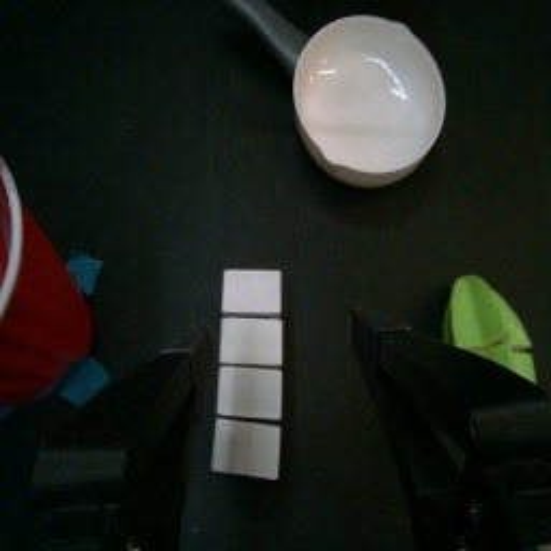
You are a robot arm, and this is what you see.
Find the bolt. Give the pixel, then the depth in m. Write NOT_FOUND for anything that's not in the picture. NOT_FOUND
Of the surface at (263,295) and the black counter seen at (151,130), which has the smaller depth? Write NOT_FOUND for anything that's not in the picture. surface at (263,295)
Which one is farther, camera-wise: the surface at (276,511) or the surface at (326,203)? surface at (326,203)
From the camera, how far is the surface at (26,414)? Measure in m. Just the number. 0.214
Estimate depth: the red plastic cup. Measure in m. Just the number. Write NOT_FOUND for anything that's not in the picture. 0.155
